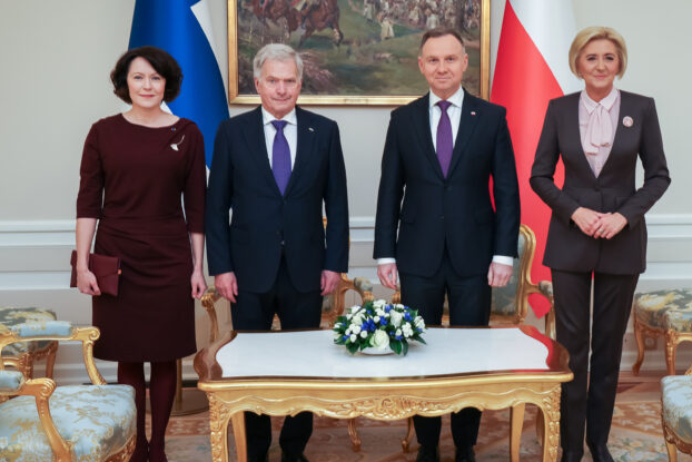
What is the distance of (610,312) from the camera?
2.91 metres

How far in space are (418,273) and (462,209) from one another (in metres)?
0.30

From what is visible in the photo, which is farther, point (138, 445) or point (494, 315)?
point (494, 315)

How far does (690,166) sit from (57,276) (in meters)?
3.94

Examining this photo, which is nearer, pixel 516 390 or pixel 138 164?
pixel 516 390

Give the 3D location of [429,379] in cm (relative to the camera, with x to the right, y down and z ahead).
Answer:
(25, 45, 225)

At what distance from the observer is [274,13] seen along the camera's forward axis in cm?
441

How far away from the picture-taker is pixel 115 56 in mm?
4410

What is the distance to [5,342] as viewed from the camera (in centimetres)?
273

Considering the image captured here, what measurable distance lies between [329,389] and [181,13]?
256 centimetres

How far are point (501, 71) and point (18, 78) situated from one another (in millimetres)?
2788

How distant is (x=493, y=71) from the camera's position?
454 centimetres

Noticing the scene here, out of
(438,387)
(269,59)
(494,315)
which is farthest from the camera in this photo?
(494,315)

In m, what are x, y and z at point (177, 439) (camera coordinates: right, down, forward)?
(-0.80, 0.99, 3.57)

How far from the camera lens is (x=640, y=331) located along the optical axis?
172 inches

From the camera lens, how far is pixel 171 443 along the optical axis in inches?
138

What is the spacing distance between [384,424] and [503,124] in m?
1.68

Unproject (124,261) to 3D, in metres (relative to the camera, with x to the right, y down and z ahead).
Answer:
(-0.84, 0.11, 2.86)

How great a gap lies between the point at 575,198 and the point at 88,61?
2.98 m

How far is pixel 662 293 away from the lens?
4.28 meters

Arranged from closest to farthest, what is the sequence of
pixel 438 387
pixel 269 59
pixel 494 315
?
1. pixel 438 387
2. pixel 269 59
3. pixel 494 315

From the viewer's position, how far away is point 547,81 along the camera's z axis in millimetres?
4147

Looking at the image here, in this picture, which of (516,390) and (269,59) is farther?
(269,59)
